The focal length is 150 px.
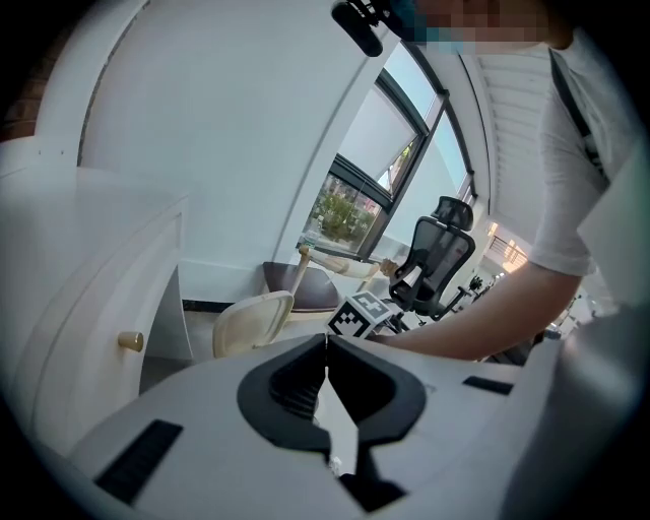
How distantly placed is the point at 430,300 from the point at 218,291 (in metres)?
1.39

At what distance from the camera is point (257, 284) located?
2.731 ft

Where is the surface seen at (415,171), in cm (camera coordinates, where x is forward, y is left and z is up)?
(123.1, -88.5, 86.1)

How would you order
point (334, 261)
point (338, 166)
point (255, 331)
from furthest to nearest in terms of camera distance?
point (338, 166), point (334, 261), point (255, 331)

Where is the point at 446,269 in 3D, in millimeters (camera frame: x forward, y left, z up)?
(902, -849, -68)

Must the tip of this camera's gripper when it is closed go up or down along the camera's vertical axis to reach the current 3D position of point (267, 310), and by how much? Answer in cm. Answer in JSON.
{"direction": "down", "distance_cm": 5.8}

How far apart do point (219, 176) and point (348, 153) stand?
3.059 feet

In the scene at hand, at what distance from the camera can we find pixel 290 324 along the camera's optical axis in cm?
97.0

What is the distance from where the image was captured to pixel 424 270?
103.6 cm

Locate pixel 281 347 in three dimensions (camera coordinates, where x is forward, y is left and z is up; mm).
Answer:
(85, 26, -54)

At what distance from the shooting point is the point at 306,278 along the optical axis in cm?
78.8

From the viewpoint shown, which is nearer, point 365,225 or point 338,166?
point 338,166

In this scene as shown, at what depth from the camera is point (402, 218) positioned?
1.60 metres

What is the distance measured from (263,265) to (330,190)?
2.491ft

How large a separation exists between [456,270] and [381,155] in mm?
1109

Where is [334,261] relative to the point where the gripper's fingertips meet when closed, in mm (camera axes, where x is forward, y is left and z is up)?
(331, -22, 49)

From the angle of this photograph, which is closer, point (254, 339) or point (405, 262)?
point (254, 339)

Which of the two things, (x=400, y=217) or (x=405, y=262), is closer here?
(x=405, y=262)

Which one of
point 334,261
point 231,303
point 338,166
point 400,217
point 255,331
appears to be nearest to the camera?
point 255,331

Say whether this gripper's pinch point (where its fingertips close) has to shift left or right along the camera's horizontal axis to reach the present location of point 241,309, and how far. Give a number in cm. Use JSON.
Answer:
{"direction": "left", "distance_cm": 14.9}

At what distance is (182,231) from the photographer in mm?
515

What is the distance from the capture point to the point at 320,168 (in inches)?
25.97

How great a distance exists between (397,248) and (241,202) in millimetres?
1897

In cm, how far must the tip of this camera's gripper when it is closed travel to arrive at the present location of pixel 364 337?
10.9

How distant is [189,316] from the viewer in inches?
26.11

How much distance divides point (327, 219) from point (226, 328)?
3.707ft

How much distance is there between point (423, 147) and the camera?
1118 mm
